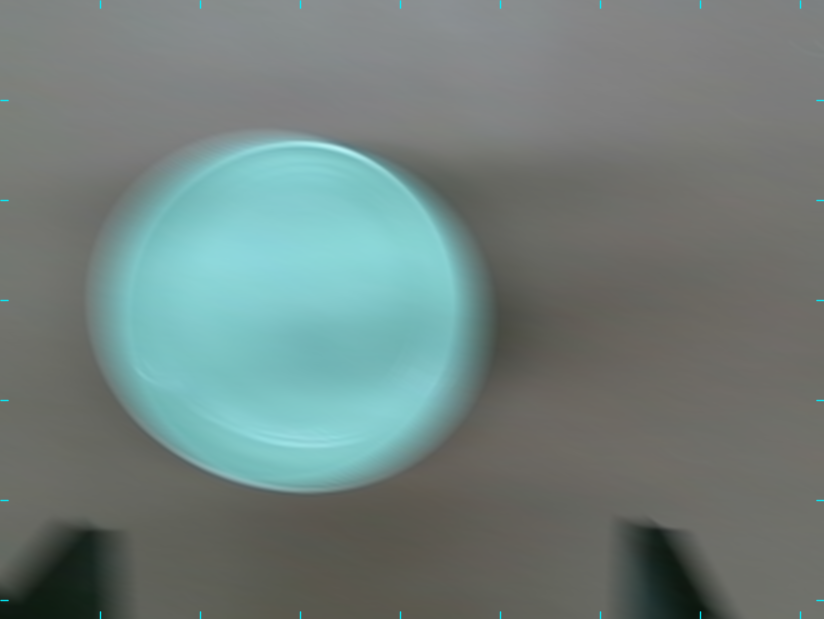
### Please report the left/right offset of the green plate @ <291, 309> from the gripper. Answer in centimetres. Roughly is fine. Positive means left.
+7

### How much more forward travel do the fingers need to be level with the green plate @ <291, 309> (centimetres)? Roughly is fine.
32

